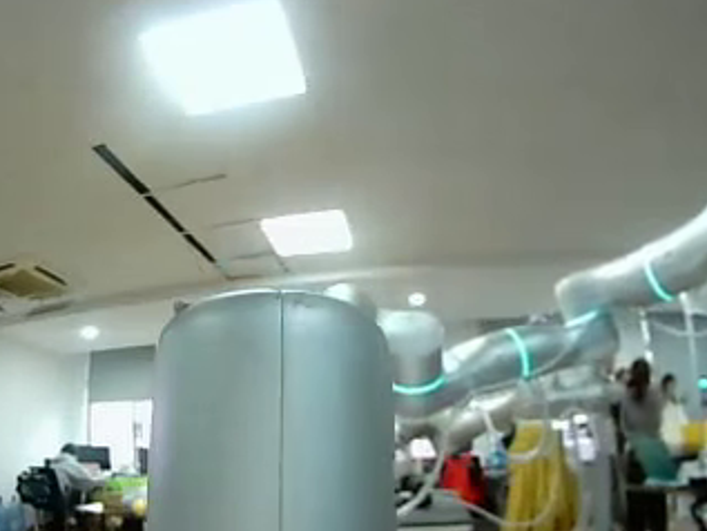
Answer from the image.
(1) Camera-to-surface at (12, 454) range?
[A] 3.9 m [B] 6.1 m
Solution: A
(2) Camera-to-surface at (525, 331) range?
[A] 1.2 m [B] 2.5 m [C] 0.8 m [D] 1.7 m
Solution: C
(3) Camera-to-surface at (565, 516) range?
[A] 5.6 m [B] 3.1 m
Solution: B
(4) Camera-to-surface at (326, 186) range?
[A] 5.7 m [B] 3.0 m
Solution: B
